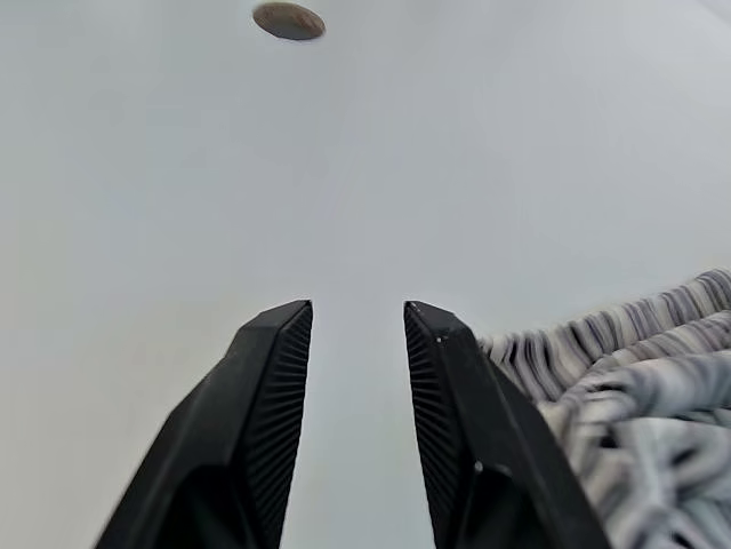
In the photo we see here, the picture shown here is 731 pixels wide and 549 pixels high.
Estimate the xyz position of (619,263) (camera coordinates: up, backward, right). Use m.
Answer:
(0.019, -0.209, 0.150)

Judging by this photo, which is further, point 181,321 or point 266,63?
point 266,63

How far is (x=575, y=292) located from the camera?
0.624 ft

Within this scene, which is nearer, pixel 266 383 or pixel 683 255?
pixel 266 383

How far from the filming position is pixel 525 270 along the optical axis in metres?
0.19

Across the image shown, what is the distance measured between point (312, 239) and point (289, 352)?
0.12 metres

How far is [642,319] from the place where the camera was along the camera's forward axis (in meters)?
0.19

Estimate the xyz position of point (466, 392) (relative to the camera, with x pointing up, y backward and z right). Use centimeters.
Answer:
(-1.7, -5.9, 1.7)

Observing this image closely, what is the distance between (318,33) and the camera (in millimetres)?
271

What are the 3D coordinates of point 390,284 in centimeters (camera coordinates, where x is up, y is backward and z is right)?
(0.5, -17.4, 1.0)

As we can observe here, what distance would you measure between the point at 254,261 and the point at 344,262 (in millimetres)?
44

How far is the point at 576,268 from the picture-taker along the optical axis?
7.90 inches

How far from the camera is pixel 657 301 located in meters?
0.20

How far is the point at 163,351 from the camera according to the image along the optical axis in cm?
13.8

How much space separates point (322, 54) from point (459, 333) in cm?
27.1

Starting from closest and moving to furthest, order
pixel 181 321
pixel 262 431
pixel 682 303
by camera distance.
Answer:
pixel 262 431 < pixel 181 321 < pixel 682 303

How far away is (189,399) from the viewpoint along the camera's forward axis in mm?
60

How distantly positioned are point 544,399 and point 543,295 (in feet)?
0.20

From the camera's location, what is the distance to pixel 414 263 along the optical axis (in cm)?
18.4

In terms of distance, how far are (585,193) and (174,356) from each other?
266mm

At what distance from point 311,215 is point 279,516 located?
0.480 feet

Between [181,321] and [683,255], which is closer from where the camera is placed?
[181,321]

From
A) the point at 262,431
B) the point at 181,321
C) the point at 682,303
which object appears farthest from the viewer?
the point at 682,303
